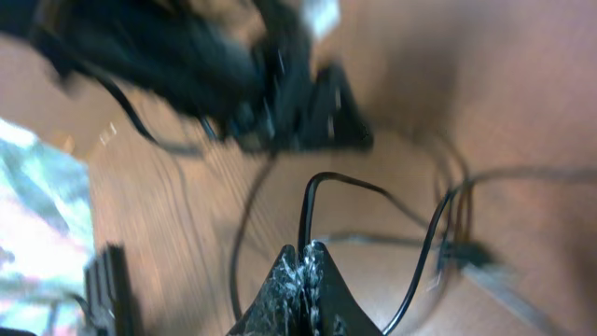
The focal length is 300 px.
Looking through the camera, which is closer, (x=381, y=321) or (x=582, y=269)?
(x=582, y=269)

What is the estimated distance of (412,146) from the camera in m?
0.29

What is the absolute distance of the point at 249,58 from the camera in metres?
0.19

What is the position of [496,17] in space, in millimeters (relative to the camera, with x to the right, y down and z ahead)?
(205, -153, 306)

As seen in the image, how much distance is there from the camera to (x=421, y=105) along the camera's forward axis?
30.7 centimetres

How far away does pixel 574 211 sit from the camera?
0.681 feet

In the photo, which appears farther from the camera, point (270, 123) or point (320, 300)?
point (270, 123)

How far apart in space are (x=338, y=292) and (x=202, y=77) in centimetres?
14.4

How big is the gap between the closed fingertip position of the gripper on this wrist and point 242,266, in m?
0.26

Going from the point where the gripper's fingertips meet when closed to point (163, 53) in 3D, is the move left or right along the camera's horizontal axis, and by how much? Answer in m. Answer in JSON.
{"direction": "left", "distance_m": 0.069}

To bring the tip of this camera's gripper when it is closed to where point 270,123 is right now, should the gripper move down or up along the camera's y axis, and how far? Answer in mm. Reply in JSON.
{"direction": "up", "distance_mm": 61}

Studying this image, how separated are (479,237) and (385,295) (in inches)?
3.39

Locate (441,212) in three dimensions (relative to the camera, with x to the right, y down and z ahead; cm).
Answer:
(12.2, 3.8, 25.2)

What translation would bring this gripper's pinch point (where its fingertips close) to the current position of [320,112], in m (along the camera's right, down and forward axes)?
(0.015, -0.068, 0.092)

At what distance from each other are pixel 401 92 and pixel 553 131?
0.14m

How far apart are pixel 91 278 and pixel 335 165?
404mm

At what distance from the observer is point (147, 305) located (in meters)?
0.39

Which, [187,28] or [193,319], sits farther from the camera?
[193,319]

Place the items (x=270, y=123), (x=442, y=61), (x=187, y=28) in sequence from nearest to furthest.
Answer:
(x=187, y=28) < (x=270, y=123) < (x=442, y=61)

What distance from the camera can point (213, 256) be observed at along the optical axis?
0.37 meters

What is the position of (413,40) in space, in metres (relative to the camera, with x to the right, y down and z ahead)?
(0.137, -0.147, 0.351)

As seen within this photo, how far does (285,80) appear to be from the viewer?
0.18m

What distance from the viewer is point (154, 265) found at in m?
0.42

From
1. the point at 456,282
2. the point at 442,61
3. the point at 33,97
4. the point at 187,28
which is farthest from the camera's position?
the point at 33,97

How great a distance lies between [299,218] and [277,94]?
0.17m

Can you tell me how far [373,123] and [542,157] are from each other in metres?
0.15

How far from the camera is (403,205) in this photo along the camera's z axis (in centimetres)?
27.2
